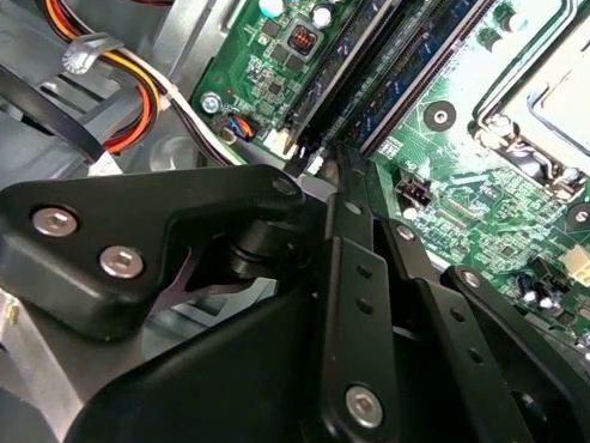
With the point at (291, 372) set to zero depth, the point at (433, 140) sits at 103 mm.
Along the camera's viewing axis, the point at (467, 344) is 87 mm out.
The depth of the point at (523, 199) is 187 mm.
